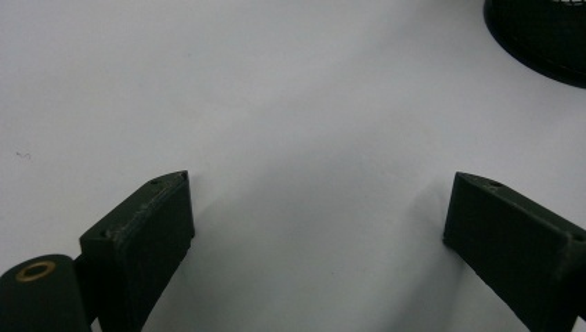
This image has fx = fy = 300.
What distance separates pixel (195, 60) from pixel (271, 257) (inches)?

about 3.9 inches

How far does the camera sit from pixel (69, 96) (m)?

about 0.132 metres

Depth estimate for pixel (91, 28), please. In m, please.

about 0.153 metres

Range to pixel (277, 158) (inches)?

about 4.6 inches

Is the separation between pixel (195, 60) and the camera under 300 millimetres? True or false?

true

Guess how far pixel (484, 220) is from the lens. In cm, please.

about 7.4 centimetres

